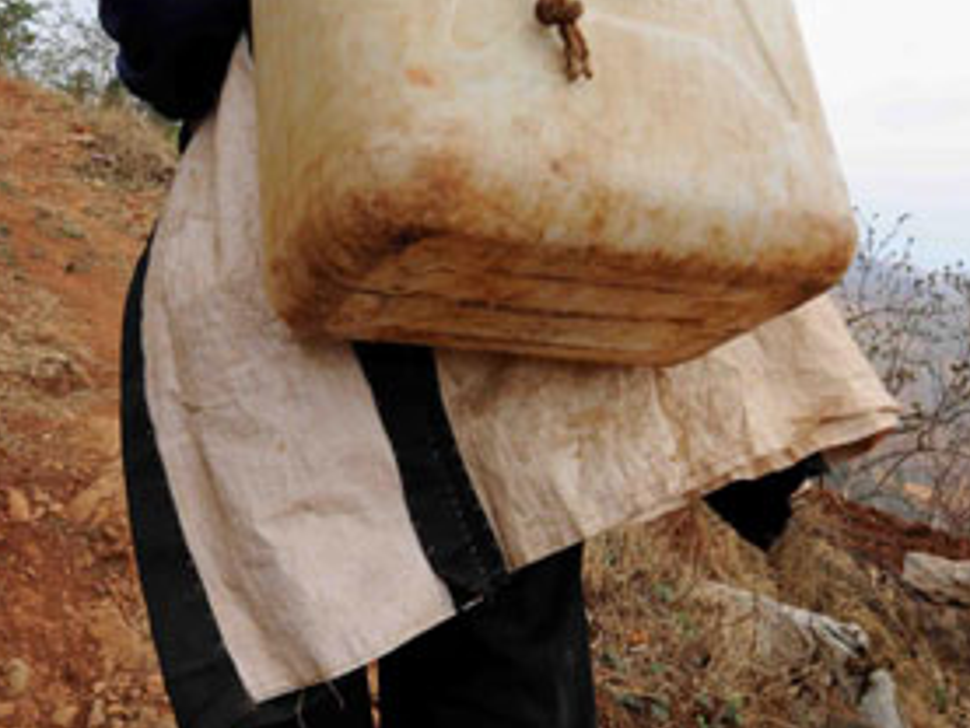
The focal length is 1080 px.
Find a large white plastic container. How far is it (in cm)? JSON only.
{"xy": [460, 47], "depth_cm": 55.4}
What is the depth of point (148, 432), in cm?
78.7
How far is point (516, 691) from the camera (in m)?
0.795
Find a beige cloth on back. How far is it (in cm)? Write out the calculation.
Location: (509, 425)
Edges: (152, 397), (880, 432)
Span in pixels = √((880 − 152)² + (432 − 397)²) = 729 px
True span ≈ 49.2 cm
Distance = focal length × true span ÷ span in pixels = 1080 × 49.2 ÷ 729 = 72.9 cm
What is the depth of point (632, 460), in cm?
73.4
